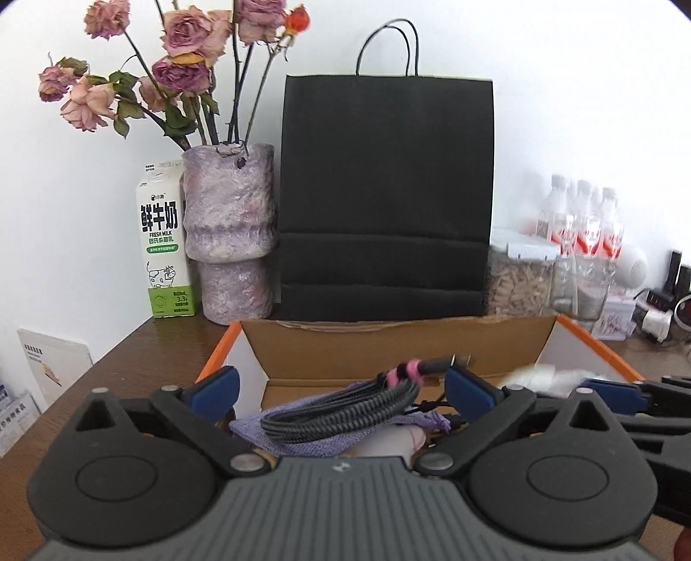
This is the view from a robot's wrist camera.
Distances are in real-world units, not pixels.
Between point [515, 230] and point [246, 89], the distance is 477 mm.
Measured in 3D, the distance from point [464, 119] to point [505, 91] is 180 mm.
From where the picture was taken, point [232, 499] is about 46 mm away.
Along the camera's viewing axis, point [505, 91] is 387 mm out.
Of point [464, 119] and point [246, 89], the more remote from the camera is point [246, 89].
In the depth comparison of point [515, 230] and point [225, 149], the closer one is point [225, 149].
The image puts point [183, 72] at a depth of 242 mm.
